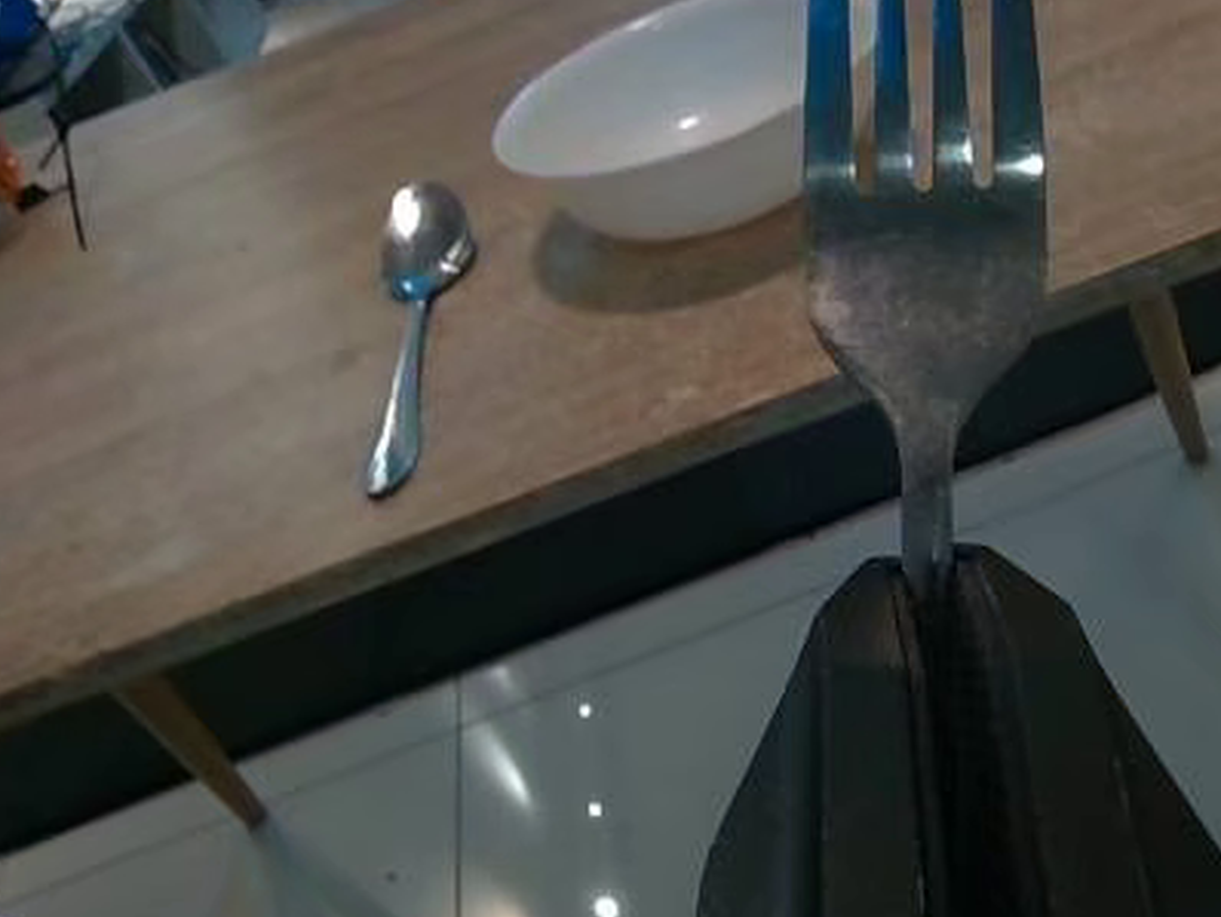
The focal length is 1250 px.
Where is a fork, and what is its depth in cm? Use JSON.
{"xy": [924, 280], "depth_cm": 11.8}
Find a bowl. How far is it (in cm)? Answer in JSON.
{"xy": [633, 118], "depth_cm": 47.2}
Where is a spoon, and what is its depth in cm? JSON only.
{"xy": [427, 234], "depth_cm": 46.8}
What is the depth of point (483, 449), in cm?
36.7
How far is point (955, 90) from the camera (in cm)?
12.5
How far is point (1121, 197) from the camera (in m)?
0.359
